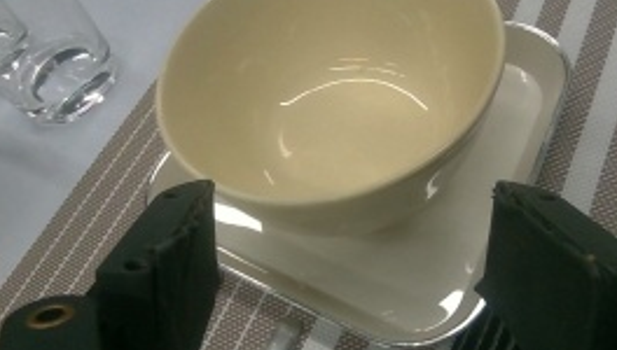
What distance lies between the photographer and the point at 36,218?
0.260 m

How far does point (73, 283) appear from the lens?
0.764ft

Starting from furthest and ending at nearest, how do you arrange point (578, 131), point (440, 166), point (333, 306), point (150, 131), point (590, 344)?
point (150, 131)
point (578, 131)
point (333, 306)
point (440, 166)
point (590, 344)

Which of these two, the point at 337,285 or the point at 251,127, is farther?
the point at 251,127

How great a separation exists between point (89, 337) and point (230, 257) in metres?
0.157

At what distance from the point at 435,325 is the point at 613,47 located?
15.1 centimetres

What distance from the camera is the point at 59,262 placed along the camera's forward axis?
0.793 ft

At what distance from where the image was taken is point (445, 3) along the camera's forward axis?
0.626 feet

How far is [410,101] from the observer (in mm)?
221

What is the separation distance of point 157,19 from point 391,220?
0.731ft

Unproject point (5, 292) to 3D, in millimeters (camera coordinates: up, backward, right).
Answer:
(-57, -240, -145)

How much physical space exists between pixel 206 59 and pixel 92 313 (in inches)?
6.05

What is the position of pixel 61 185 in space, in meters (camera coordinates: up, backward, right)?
(-0.006, -0.267, -0.131)

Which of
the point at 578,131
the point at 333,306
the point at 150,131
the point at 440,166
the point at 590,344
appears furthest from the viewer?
the point at 150,131

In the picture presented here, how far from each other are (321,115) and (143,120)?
108 millimetres

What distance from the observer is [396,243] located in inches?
7.98

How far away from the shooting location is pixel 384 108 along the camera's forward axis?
0.223 m

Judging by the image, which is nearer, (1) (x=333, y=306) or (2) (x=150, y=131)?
(1) (x=333, y=306)

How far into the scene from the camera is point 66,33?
10.32 inches

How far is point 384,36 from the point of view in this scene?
22.3cm

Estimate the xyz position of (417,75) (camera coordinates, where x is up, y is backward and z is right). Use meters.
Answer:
(0.043, -0.219, 0.047)

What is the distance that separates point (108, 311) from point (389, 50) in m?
0.183

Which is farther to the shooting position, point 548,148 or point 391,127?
point 391,127
